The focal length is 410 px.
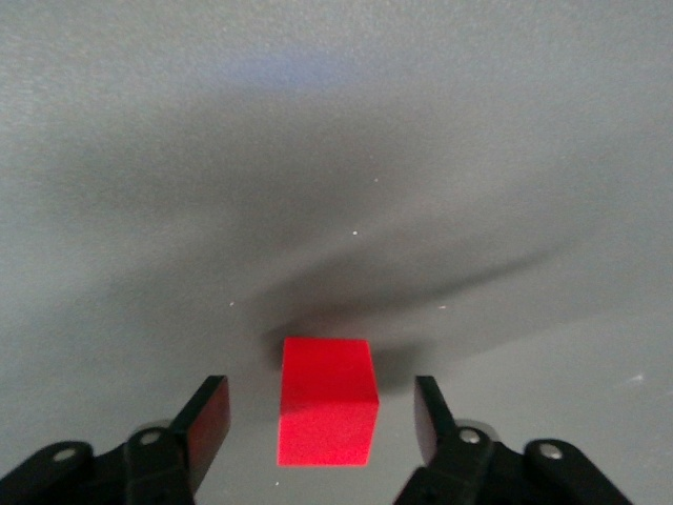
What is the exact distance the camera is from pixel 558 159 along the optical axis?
0.139 metres

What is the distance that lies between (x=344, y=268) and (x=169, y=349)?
77mm

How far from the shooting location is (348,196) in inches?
5.45

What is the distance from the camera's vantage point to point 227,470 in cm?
19.7

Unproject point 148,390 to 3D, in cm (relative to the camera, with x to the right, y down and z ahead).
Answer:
(-8.0, 5.7, 17.0)

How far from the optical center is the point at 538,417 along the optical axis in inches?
7.84

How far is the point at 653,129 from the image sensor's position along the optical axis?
0.137 metres

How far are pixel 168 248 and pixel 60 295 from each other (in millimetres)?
45

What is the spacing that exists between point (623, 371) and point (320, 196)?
0.550 ft

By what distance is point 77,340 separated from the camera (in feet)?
0.510

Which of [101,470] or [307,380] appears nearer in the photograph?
[101,470]

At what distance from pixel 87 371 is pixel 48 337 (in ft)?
0.067

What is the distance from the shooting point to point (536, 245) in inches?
6.07

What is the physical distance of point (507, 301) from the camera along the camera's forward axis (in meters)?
0.165

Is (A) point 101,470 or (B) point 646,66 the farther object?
(B) point 646,66

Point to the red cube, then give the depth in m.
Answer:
[326, 412], 0.137 m

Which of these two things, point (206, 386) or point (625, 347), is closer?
point (206, 386)

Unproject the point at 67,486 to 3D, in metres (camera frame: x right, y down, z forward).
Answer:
(-0.064, 0.055, 0.096)
